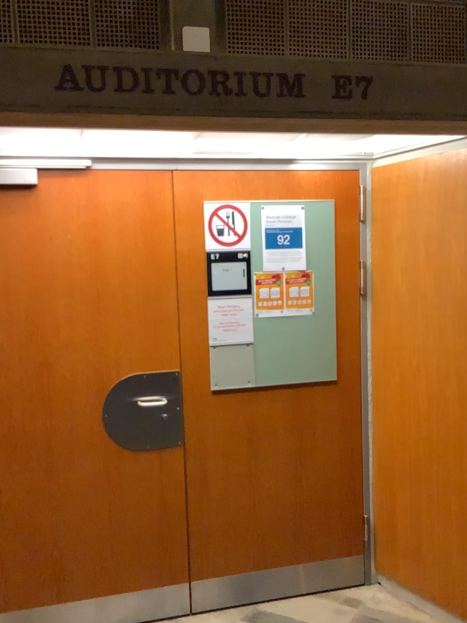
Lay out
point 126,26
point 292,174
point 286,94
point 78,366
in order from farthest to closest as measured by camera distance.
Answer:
point 292,174
point 78,366
point 126,26
point 286,94

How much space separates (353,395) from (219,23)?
1.81 metres

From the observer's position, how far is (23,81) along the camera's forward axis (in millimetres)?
1989

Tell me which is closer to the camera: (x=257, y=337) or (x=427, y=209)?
(x=427, y=209)

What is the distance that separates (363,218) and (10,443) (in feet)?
6.26

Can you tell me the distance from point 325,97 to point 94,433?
5.62 ft

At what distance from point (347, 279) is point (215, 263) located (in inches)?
25.9

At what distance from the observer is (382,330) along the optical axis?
10.8 ft

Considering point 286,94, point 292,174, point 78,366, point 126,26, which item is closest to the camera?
point 286,94

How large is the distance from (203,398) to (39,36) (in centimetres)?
164

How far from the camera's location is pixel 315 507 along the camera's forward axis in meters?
3.33

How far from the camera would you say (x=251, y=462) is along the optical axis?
3.23 meters

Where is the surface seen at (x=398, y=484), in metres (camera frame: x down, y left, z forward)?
(0.83, -0.79, 3.24)

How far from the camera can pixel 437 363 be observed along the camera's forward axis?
2995mm

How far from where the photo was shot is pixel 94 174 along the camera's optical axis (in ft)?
9.64

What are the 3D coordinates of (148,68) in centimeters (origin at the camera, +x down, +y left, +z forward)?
(-73, 25, 208)

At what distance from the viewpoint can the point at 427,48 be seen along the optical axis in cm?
269

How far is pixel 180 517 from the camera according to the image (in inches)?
124

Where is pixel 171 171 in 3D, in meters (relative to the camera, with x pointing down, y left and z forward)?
(-0.61, 0.27, 3.02)

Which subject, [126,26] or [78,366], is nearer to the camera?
[126,26]

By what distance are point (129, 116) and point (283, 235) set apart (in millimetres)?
1220

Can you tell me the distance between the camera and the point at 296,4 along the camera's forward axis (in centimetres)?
254

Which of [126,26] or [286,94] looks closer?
[286,94]
